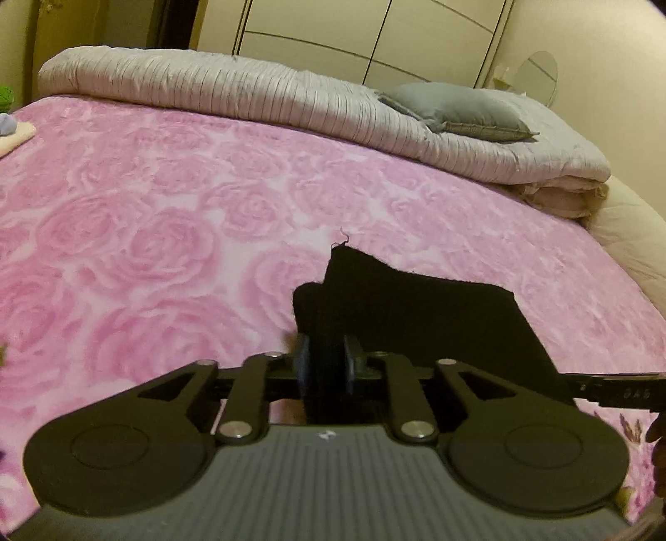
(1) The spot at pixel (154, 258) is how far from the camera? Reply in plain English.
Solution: The z-distance from the camera to the spot at pixel (154, 258) is 236 mm.
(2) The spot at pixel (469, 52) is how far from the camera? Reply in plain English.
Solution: The z-distance from the camera to the spot at pixel (469, 52) is 1622 mm.
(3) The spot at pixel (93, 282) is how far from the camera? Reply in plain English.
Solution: The z-distance from the camera to the spot at pixel (93, 282) is 193 mm.
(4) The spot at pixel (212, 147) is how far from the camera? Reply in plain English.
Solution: The z-distance from the camera to the spot at pixel (212, 147) is 451 mm.
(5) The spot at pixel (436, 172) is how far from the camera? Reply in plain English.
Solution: The z-distance from the camera to the spot at pixel (436, 172) is 681 mm.
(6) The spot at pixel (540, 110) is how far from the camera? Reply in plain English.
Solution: The z-distance from the camera to the spot at pixel (540, 110) is 912 mm.
